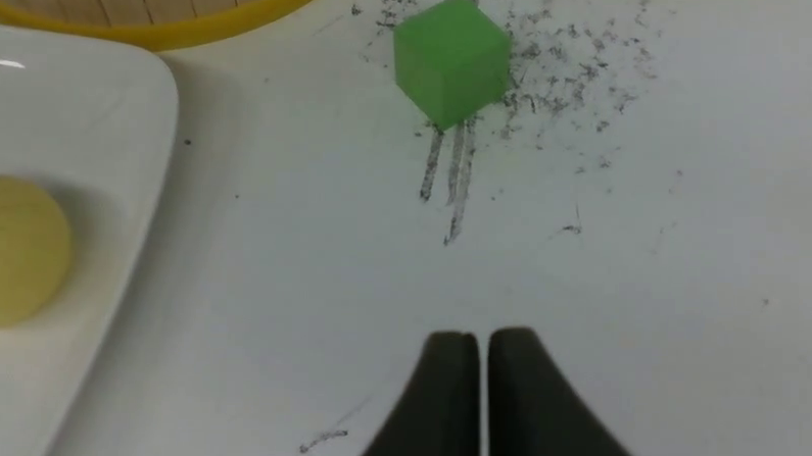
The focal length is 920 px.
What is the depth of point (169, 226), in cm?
35.1
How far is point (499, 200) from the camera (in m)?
0.359
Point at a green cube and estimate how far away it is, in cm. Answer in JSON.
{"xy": [451, 45], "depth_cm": 36.3}
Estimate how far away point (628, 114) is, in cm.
38.7
